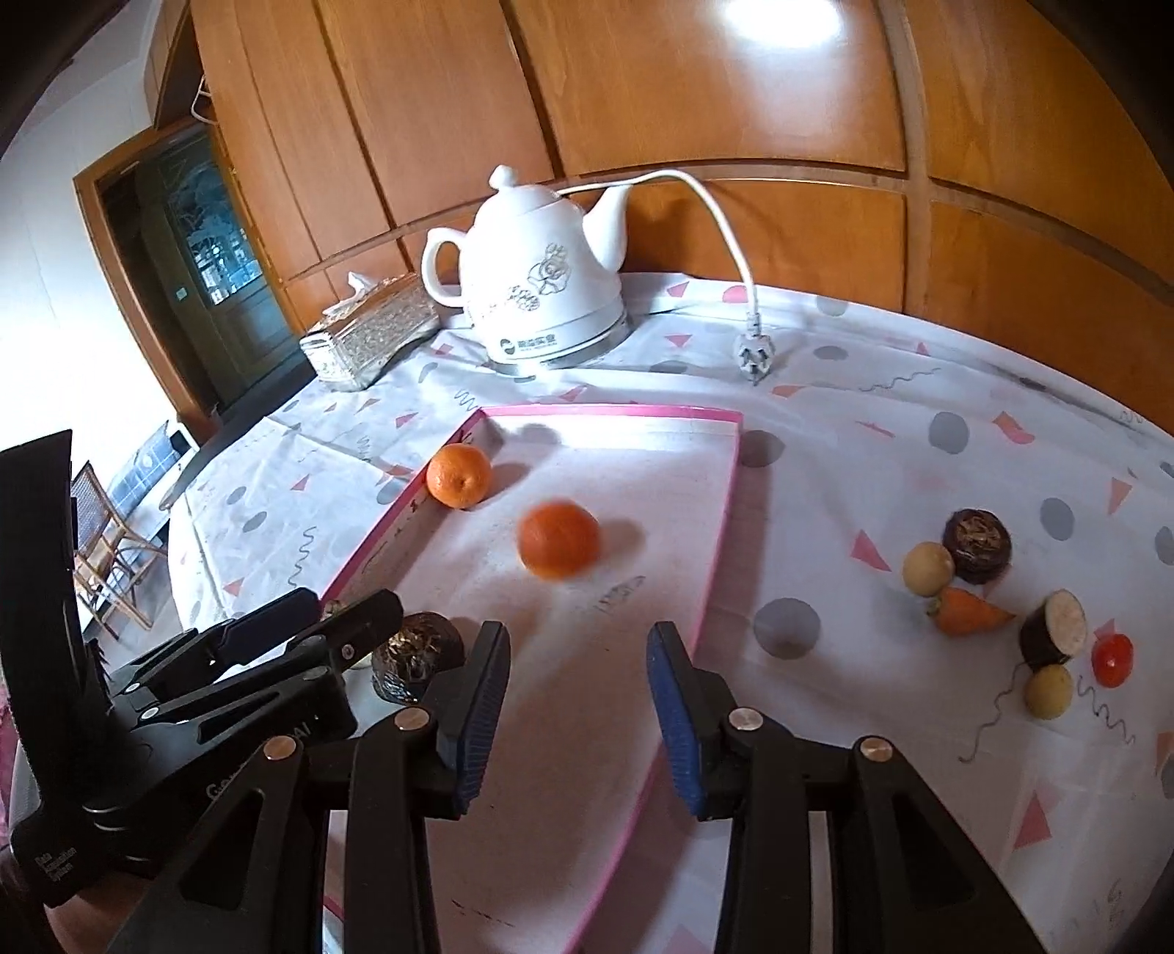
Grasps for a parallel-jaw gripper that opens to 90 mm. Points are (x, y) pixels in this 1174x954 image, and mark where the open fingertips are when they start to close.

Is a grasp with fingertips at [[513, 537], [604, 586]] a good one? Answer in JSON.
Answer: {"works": true}

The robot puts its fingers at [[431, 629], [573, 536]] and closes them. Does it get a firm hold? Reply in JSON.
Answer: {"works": false, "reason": "finger_hits_object"}

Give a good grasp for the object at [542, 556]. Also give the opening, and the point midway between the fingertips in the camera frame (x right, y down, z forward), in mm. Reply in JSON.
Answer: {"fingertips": [[490, 597], [634, 511]], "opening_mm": 84, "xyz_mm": [-6, 20, 221]}

